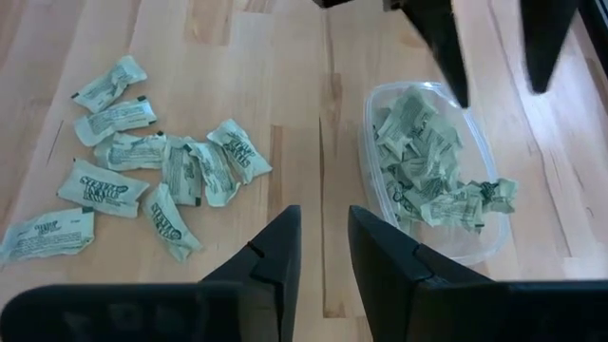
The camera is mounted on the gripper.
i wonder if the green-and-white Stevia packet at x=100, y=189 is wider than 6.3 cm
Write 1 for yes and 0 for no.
0

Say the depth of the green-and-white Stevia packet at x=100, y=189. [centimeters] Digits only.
22.1

